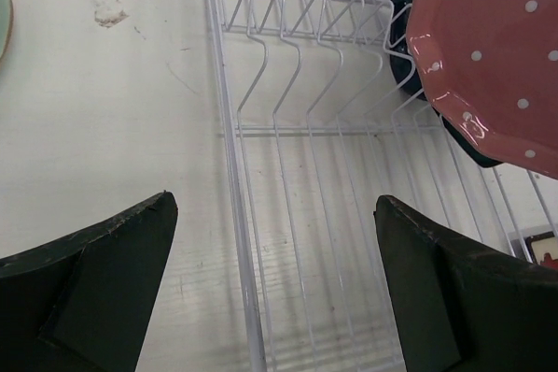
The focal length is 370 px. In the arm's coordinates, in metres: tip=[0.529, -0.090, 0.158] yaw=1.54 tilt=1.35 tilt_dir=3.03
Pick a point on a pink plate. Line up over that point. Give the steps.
Pink plate: at (500, 31)
Spot straight below the gripper: (217, 262)
Gap right in the picture ≈ 0.136 m
Gap up in the picture ≈ 0.120 m
Picture right, in the arm's axes = (cos(yaw), sin(yaw)) = (cos(1.54), sin(1.54)) = (0.031, 1.000)
Picture up, in the arm's axes = (-sin(yaw), cos(yaw)) = (-1.000, 0.031)
Move = gap right × picture right + gap up × picture up = 0.136 × (0.031, 1.000) + 0.120 × (-1.000, 0.031) = (-0.116, 0.140) m
Target = tip + move = (0.529, -0.090) + (-0.116, 0.140) = (0.413, 0.050) m
Length of the move = √((-0.116)² + 0.140²) = 0.182 m
Lined up already (within 0.02 m)? 0.182 ≥ 0.02, so no
